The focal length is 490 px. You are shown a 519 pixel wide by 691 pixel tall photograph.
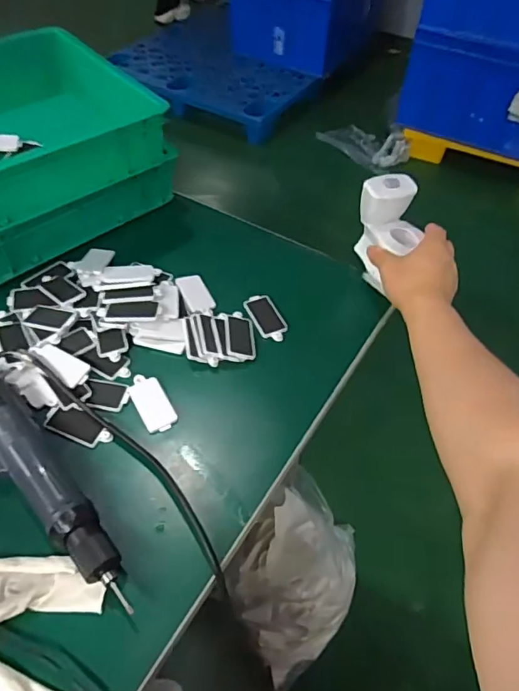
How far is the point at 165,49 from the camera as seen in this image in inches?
90.11

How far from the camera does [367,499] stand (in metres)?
1.134

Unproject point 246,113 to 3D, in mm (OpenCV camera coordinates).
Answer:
(-55, -947, 1994)

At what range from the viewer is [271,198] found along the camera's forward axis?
2287 mm

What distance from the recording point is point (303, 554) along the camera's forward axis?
2.893 ft

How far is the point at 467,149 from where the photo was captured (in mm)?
1857

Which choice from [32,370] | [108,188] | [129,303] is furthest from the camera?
[108,188]

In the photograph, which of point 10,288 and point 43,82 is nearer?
point 10,288

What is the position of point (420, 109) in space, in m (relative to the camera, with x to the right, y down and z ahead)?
(0.612, -0.900, 1.860)

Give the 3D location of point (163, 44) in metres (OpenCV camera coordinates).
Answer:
(-0.456, -1.440, 2.333)

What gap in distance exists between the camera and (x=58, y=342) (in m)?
0.541

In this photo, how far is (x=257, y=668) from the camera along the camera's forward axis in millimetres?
928

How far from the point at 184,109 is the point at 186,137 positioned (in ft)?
0.406

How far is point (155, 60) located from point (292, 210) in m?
0.906

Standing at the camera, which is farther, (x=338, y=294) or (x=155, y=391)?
(x=338, y=294)

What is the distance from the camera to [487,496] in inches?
12.43

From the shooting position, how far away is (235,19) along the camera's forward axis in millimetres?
2110

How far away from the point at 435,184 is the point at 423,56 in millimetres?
467

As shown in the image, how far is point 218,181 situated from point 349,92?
89.5 centimetres

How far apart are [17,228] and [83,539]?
36.3cm

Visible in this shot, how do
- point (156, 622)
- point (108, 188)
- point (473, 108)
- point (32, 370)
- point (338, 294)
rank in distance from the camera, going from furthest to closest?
1. point (473, 108)
2. point (338, 294)
3. point (108, 188)
4. point (32, 370)
5. point (156, 622)

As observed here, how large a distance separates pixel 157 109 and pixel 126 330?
278mm

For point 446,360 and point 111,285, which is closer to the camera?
point 446,360
